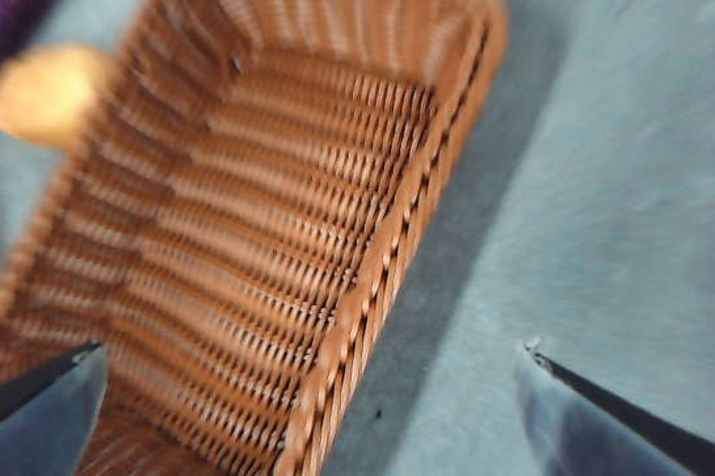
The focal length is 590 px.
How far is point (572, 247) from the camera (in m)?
0.279
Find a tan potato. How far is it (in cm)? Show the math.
Pixel: (42, 91)
Opposite edges: (19, 137), (66, 45)
Apparent size = sqrt((66 - 19)^2 + (137 - 45)^2) = 103 px
True size: about 6.4 cm
Depth = focal length * true size / apparent size = 590 * 6.4 / 103 = 36.7 cm
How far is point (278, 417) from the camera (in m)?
0.298
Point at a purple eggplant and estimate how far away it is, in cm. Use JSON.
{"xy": [11, 16], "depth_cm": 40.6}
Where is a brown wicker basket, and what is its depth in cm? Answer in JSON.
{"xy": [231, 222], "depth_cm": 33.3}
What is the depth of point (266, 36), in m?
0.350
